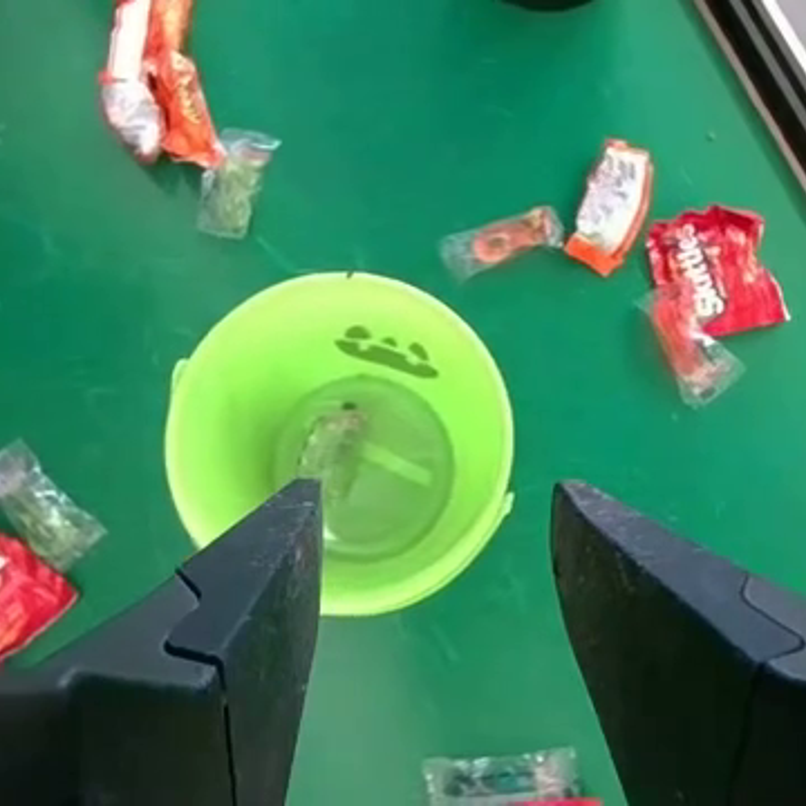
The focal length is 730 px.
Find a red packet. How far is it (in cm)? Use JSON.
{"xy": [706, 242], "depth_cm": 42.6}
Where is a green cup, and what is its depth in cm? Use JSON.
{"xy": [336, 334], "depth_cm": 37.1}
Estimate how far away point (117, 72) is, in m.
0.47
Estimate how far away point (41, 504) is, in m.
0.42
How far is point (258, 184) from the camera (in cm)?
46.0
